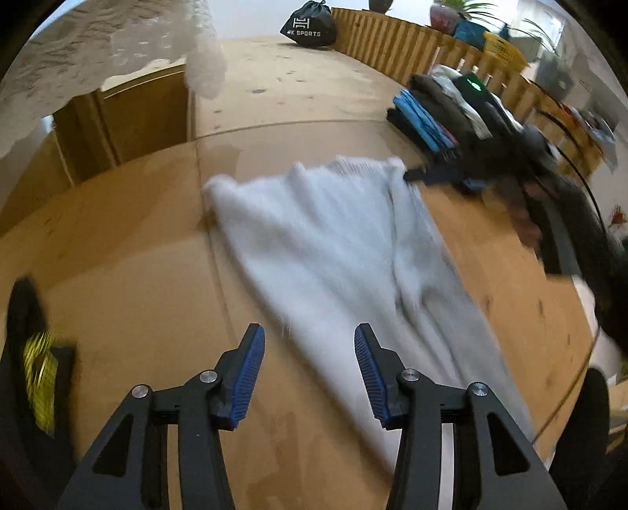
Point (x=429, y=292) — depth? Answer: Around 271 millimetres.
Check: point (x=328, y=398) nearer than 100 millimetres to camera? Answer: Nope.
how far away is point (x=402, y=383) from the camera in this shot Answer: Around 69 millimetres.
